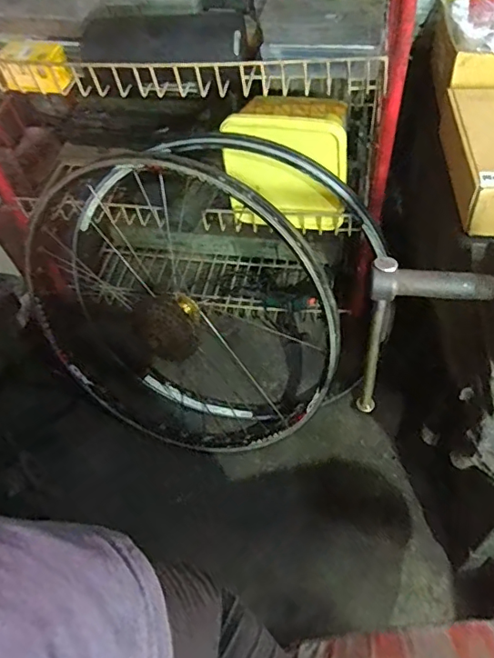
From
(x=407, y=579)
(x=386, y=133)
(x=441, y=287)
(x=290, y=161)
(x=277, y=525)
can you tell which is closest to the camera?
(x=441, y=287)

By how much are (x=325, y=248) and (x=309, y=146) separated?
415 mm

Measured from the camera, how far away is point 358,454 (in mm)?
1031

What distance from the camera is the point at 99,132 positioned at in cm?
108.4

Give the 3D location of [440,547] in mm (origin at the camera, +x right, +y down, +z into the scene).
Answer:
(338, 374, 916)

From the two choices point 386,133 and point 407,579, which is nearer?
point 386,133

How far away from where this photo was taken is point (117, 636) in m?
0.253

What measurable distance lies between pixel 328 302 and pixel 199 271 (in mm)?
526

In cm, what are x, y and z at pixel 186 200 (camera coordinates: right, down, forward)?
(-9.0, -19.9, 79.1)

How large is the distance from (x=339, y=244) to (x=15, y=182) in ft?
2.206

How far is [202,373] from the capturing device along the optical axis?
3.788ft

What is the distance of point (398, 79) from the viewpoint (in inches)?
23.53

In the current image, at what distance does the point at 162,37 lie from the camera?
647mm

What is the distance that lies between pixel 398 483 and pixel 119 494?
0.520 metres

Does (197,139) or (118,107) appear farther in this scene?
(118,107)

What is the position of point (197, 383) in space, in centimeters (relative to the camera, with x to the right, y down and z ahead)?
(-10.1, 11.2, 116.1)

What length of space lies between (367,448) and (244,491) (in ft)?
0.824

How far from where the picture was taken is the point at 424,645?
0.401m

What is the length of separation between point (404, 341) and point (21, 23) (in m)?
0.889

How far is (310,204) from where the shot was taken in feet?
2.752

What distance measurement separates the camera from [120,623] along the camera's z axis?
0.851ft

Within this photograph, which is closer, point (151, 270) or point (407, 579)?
point (407, 579)

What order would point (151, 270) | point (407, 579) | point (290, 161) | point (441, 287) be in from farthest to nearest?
point (151, 270), point (407, 579), point (290, 161), point (441, 287)
